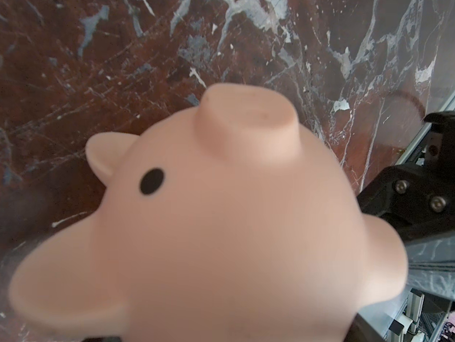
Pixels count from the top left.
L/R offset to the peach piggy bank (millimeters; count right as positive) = -10
